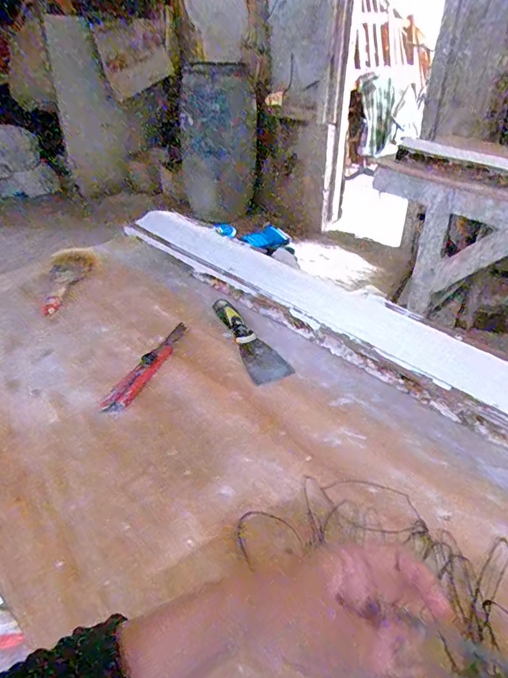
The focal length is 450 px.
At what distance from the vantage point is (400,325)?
644mm

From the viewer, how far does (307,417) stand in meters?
0.543

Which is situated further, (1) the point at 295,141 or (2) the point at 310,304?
(1) the point at 295,141

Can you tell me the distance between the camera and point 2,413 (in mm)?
542

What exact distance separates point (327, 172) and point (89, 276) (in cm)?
217.2

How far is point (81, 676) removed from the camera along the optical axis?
305 mm

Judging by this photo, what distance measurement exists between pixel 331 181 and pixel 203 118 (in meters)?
0.835

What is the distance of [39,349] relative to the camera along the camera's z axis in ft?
2.077

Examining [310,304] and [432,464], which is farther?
[310,304]

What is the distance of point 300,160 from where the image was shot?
2.755 metres

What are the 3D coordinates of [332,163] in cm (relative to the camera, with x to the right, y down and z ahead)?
(45.3, -101.5, 261.9)

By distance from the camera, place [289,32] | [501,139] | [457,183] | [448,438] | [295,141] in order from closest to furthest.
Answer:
[448,438] → [457,183] → [501,139] → [289,32] → [295,141]

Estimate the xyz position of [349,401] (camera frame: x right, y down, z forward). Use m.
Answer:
(0.120, 0.079, 0.566)

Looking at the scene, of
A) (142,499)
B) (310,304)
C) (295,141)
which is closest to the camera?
(142,499)

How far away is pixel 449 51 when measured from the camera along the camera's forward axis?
6.513 feet

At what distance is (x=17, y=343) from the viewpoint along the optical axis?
64.3 centimetres

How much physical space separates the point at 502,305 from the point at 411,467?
6.068 feet

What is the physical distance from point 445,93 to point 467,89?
0.158 meters

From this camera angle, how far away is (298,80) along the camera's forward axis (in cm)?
251.0

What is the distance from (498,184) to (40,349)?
1224 mm

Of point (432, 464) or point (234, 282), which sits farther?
point (234, 282)

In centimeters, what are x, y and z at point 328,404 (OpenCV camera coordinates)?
(9.2, 8.1, 56.1)

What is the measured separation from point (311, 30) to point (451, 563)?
2.649 meters
